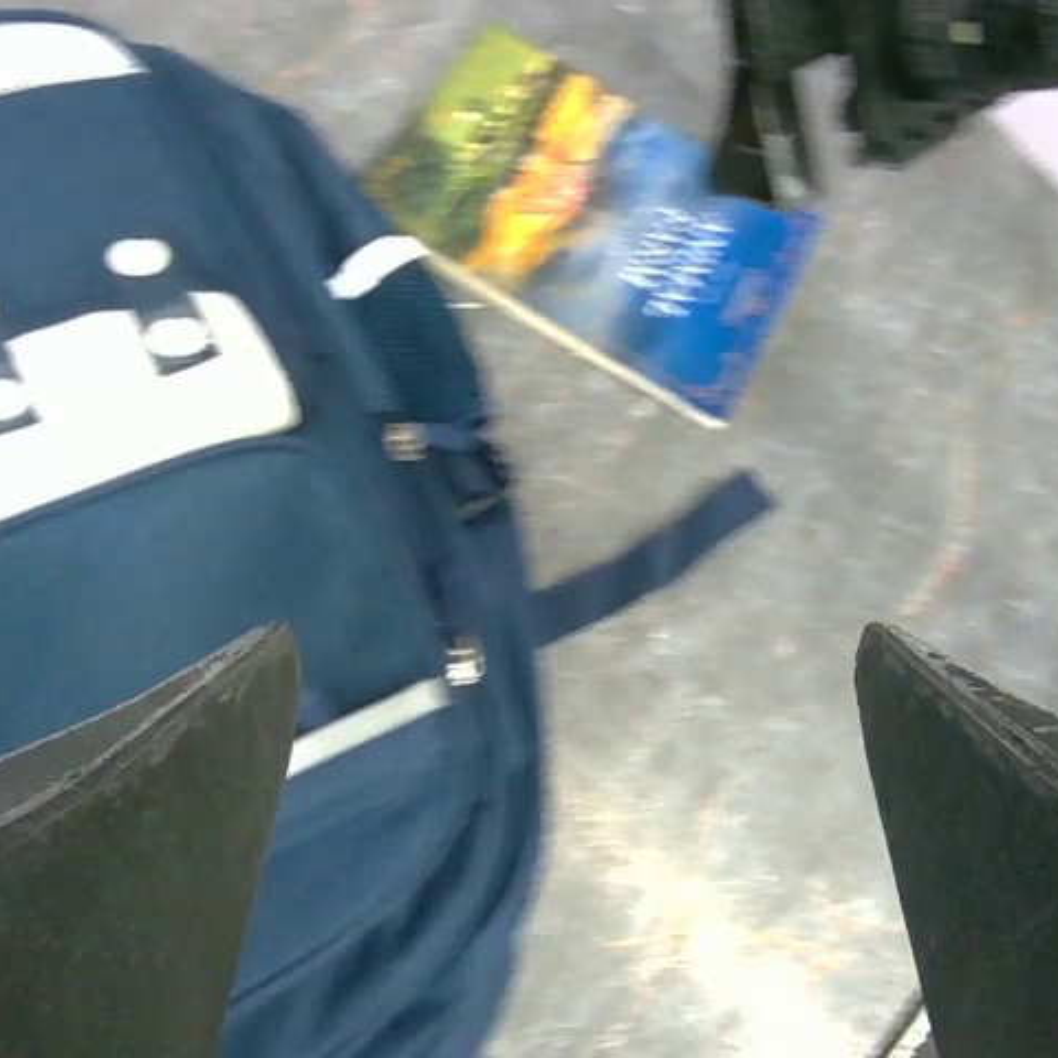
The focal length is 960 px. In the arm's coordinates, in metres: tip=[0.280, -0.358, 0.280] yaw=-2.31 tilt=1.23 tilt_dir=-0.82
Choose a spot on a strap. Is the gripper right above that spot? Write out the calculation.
Strap: at (611, 585)
Where the gripper would land: (465, 762)
Error right in the image: about 0.072 m
Error up in the image: about 0.090 m
Image right, in the arm's axes = (cos(yaw), sin(yaw)) = (cos(-2.31), sin(-2.31)) = (-0.674, -0.739)
Image up, in the arm's axes = (-sin(yaw), cos(yaw)) = (0.739, -0.674)
Move = error right * image right + error up * image up = 0.072 * (-0.674, -0.739) + 0.090 * (0.739, -0.674) = (0.018, -0.114) m
Target = tip + move = (0.280, -0.358) + (0.018, -0.114) = (0.298, -0.472) m
Length of the move = sqrt(0.018^2 + (-0.114)^2) = 0.115 m
Lined up (within 0.02 m)? 0.115 >= 0.02, so no
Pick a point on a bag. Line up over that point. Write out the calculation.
Bag: at (65, 417)
Where the gripper would land: (465, 762)
Error right in the image: about -0.141 m
Error up in the image: about 0.113 m
Image right, in the arm's axes = (cos(yaw), sin(yaw)) = (cos(-2.31), sin(-2.31)) = (-0.674, -0.739)
Image up, in the arm's axes = (-sin(yaw), cos(yaw)) = (0.739, -0.674)
Move = error right * image right + error up * image up = -0.141 * (-0.674, -0.739) + 0.113 * (0.739, -0.674) = (0.179, 0.028) m
Target = tip + move = (0.280, -0.358) + (0.179, 0.028) = (0.459, -0.330) m
Length of the move = sqrt(0.179^2 + 0.028^2) = 0.181 m
Already lined up (within 0.02 m)? 0.181 >= 0.02, so no
